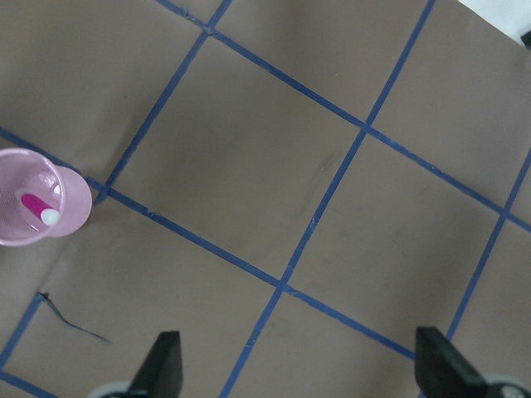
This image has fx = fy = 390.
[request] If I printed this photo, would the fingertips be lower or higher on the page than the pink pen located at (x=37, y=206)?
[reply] Lower.
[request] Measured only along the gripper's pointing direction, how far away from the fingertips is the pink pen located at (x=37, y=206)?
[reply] 216 millimetres.
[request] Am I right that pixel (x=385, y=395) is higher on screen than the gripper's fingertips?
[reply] No.
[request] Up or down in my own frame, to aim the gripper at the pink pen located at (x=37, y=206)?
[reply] Up.
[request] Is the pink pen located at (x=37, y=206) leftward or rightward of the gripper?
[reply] Left.
